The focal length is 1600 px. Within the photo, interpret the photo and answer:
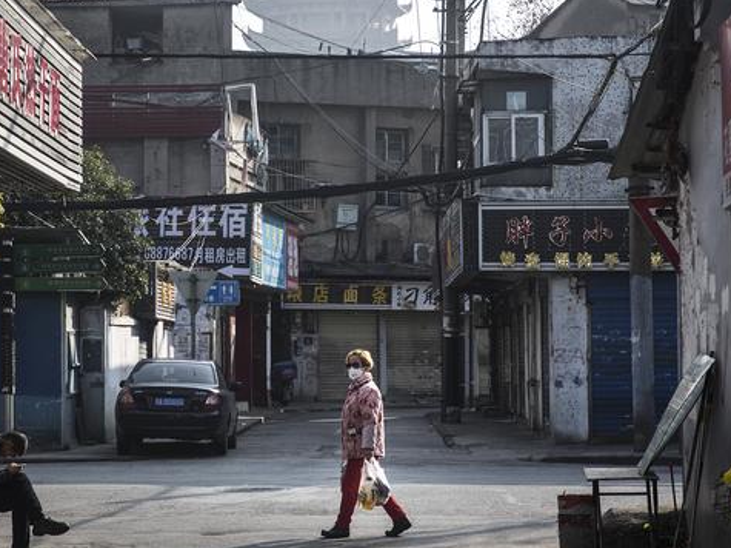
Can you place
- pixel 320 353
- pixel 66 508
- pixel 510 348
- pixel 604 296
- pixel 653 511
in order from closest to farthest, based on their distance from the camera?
pixel 653 511
pixel 66 508
pixel 604 296
pixel 510 348
pixel 320 353

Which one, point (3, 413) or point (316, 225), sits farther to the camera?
point (316, 225)

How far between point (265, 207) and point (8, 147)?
32.6 meters

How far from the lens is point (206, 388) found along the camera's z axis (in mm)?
25902

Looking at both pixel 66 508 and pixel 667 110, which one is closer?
pixel 667 110

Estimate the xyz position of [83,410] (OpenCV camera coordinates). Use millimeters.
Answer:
(-5187, 2509, 29430)

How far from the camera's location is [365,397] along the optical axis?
15163 millimetres

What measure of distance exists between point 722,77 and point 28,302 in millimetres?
19346

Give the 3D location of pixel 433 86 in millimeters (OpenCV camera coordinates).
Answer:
(2367, -6538, 55962)

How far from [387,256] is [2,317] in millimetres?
31612

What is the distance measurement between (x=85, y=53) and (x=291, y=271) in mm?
35172

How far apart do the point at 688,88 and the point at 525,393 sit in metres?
23.6

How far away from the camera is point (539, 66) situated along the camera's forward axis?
1191 inches

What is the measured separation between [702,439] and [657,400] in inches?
718

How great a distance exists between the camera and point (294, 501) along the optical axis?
58.6ft

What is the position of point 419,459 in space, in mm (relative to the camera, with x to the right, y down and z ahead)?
(858, 2956, 25504)

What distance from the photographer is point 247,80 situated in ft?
172

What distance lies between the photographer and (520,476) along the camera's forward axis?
21685mm

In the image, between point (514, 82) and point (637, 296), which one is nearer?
point (637, 296)

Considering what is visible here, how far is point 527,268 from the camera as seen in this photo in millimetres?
29366

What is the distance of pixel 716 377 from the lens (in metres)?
11.6

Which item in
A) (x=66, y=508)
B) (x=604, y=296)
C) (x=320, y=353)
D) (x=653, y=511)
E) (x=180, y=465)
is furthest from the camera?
(x=320, y=353)

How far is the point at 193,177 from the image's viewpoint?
145ft
